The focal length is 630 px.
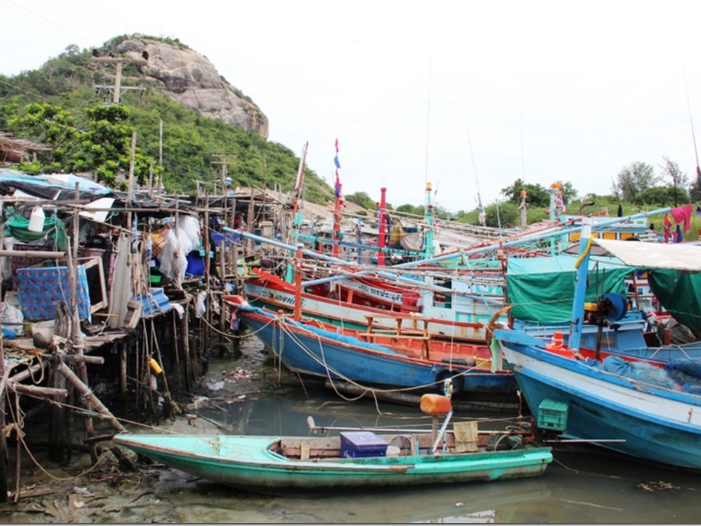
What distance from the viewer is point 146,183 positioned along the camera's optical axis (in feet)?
82.7

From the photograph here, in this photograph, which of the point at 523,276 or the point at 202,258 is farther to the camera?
the point at 202,258

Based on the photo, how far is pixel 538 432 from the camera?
980cm

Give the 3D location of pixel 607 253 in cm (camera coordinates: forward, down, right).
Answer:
(1128, -17, 458)

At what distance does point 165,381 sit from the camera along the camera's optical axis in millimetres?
11528

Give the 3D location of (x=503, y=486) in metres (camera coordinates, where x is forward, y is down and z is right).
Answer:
(9.04, 3.20, 2.19)

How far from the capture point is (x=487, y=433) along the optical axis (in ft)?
32.7

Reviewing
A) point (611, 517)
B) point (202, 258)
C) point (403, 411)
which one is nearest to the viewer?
point (611, 517)

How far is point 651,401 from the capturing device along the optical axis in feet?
30.8

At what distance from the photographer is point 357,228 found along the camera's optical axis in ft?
70.2

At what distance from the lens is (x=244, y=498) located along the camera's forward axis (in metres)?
8.34

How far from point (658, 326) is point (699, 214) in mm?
17746

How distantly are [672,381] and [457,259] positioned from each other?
7.44 m

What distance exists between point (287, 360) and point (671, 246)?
7.85 meters

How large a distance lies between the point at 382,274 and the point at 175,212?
4576 mm

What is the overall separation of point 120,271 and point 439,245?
14.6m

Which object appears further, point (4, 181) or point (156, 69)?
point (156, 69)

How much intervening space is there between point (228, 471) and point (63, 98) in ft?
143

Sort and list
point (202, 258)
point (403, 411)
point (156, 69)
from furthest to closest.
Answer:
point (156, 69)
point (202, 258)
point (403, 411)

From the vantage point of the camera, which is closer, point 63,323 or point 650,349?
point 63,323

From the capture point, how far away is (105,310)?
11.1 metres

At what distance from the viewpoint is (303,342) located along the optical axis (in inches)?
522

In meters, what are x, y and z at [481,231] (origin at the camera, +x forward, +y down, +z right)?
(16.91, -0.85, 3.52)
